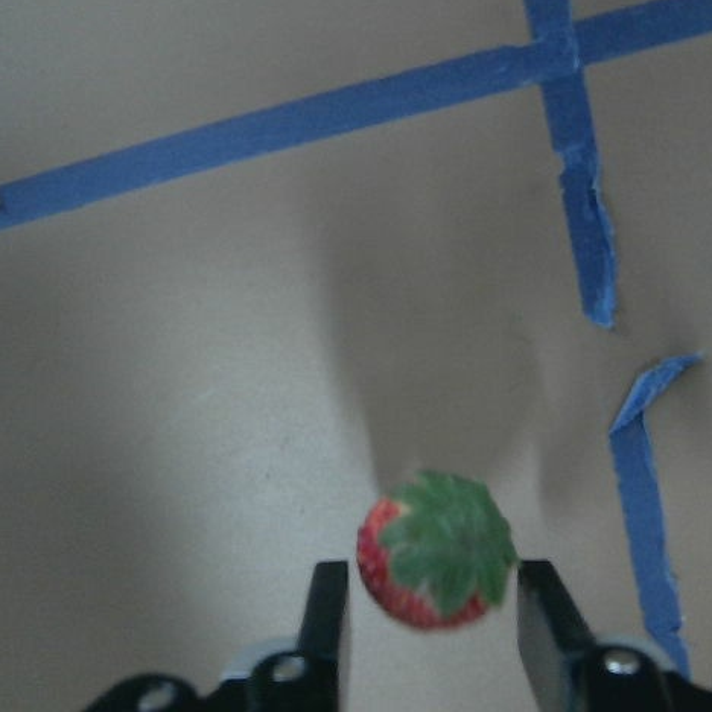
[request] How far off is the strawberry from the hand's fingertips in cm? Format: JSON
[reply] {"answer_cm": 2.2}
